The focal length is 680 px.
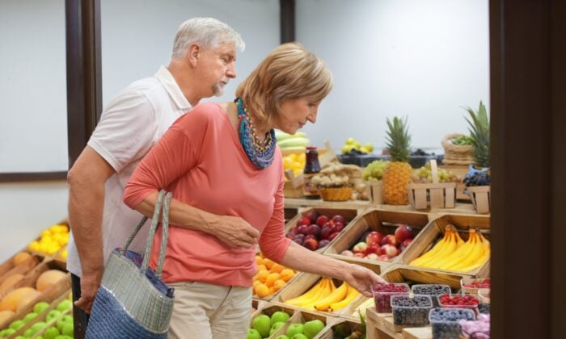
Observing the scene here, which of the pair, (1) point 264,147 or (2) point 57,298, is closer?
(1) point 264,147

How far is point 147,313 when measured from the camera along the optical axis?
1730 millimetres

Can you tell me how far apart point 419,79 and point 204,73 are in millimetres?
4268

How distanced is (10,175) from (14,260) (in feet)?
2.43

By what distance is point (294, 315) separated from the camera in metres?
3.34

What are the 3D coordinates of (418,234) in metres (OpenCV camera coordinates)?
(0.73, 0.35, 3.66)

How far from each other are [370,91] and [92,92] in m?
4.34

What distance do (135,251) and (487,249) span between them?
194 centimetres

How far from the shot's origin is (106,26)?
18.6ft

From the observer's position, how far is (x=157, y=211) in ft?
6.02

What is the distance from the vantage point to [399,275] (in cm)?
339

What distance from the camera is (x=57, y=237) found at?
210 inches

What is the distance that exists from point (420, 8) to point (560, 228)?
566 cm

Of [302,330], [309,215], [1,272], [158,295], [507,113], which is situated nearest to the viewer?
[507,113]

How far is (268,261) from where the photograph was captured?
4066 mm

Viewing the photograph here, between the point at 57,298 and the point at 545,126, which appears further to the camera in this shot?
the point at 57,298

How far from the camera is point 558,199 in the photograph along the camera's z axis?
1.04 metres

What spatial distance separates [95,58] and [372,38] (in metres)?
4.41

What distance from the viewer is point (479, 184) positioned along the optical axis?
3580 mm

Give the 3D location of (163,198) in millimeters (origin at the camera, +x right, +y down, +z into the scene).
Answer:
(-325, 78, 1858)

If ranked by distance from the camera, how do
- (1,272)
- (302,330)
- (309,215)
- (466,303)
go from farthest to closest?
(1,272), (309,215), (302,330), (466,303)

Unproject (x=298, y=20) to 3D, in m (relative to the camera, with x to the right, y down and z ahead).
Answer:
(0.17, -1.62, 7.41)

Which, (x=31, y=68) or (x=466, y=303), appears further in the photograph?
(x=31, y=68)
